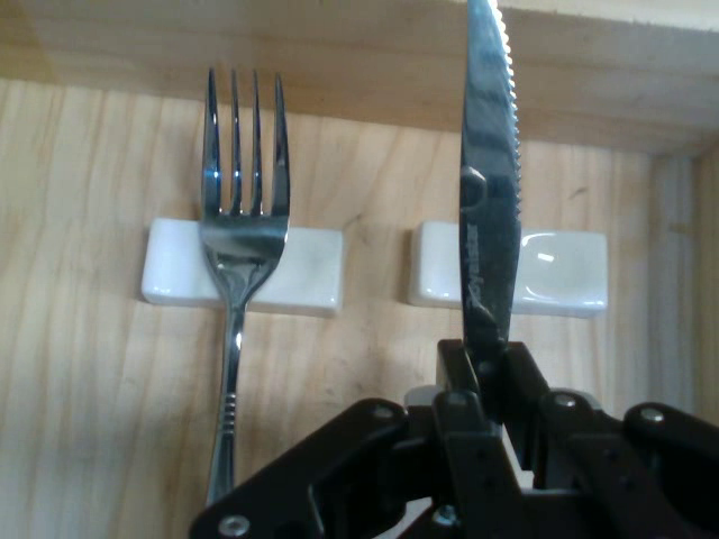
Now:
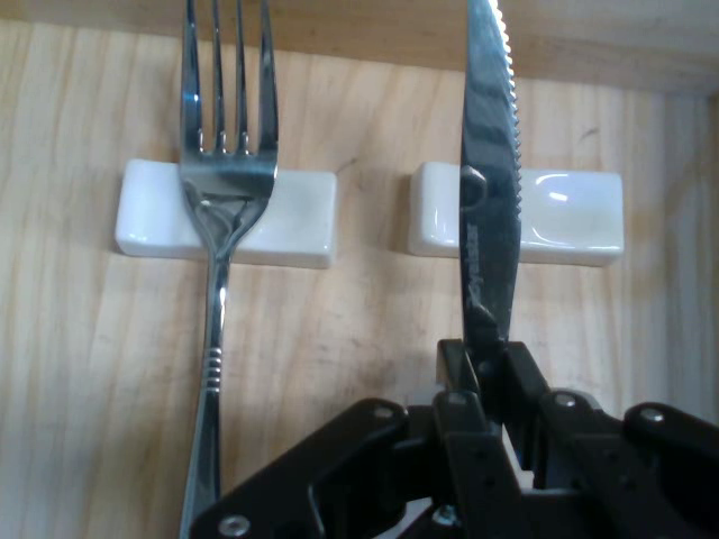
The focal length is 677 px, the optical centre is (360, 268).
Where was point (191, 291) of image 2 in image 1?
[209, 337]
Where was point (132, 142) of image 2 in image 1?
[156, 199]
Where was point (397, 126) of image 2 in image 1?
[399, 183]
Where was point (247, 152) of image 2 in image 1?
[261, 214]
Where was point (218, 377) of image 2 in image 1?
[233, 420]
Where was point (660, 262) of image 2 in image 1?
[642, 313]
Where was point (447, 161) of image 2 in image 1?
[445, 219]
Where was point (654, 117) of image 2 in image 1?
[639, 176]
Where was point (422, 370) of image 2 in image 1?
hidden
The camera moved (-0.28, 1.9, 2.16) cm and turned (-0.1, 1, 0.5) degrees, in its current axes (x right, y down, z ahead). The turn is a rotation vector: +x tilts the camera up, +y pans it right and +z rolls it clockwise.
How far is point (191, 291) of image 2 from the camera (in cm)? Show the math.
Match in image 1: (209, 337)
Lens distortion: small
With the camera's turn undone = (209, 337) rotated by (0.1, -1, -0.5) degrees = (197, 337)
Disparity in y = 337 − 291 = 46 px
Pixels from centre = 337 − 268 = 69 px
Depth = (focal length × move down − pixels from centre × move ahead) / disparity = (677 × 1.9 − 69 × 2.16) / 46 = (1286.3 − 149.04) / 46 = 1137.26 / 46 = 24.7 cm
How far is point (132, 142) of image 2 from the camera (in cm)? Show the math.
Match in image 1: (156, 199)
Lens distortion: small
With the camera's turn undone = (156, 199) rotated by (0.1, -1, -0.5) degrees = (142, 199)
Disparity in y = 199 − 142 = 57 px
Pixels from centre = 199 − 268 = -69 px
Depth = (focal length × move down − pixels from centre × move ahead) / disparity = (677 × 1.9 − (-69) × 2.16) / 57 = (1286.3 − (-149.04)) / 57 = 1435.34 / 57 = 25.2 cm
